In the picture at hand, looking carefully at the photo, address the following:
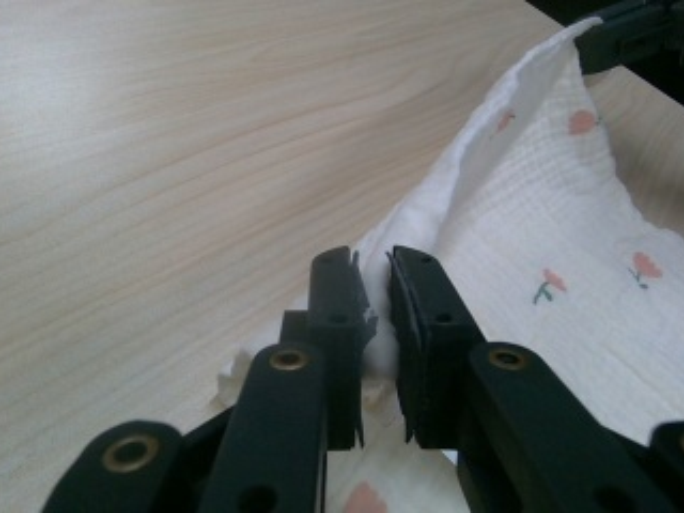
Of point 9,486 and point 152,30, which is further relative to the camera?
point 152,30

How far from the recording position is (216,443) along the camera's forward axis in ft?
0.21

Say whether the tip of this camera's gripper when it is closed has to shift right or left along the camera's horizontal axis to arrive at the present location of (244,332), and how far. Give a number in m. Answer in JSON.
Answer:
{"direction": "left", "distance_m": 0.040}

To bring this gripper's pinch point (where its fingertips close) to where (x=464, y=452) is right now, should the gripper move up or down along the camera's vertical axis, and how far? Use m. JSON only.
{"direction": "down", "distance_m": 0.025}

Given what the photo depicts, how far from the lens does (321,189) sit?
22.2 centimetres

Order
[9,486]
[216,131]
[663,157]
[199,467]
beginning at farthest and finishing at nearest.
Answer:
[663,157] > [216,131] > [9,486] > [199,467]

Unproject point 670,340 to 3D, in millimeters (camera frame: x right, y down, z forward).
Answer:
(160, 41, 230)

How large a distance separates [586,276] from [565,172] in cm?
8.7

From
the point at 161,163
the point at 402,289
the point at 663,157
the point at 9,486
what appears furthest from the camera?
the point at 663,157

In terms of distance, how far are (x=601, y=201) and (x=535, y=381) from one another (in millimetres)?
269

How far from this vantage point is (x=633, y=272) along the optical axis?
0.26 metres

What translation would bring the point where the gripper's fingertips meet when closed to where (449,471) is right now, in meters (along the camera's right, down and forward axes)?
(0.030, 0.065, 0.043)

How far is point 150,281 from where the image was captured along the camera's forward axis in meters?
0.16

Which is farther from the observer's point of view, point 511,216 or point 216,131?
point 511,216

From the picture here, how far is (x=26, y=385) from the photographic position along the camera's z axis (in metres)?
0.13

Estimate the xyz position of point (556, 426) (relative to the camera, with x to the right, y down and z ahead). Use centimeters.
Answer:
(2.7, 2.1, 5.9)

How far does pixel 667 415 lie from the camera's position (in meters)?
0.20

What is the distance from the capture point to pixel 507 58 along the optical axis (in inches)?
15.52

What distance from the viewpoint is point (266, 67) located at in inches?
10.61

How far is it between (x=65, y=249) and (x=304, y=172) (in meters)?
0.11

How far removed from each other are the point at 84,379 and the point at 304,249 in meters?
0.09

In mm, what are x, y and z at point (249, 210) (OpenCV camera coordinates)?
(-40, -20, 199)

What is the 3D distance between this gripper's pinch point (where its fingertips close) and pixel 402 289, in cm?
2.3

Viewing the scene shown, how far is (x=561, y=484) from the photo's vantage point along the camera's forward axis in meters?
0.05

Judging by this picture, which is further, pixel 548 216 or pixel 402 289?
pixel 548 216

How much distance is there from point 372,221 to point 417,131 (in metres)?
0.09
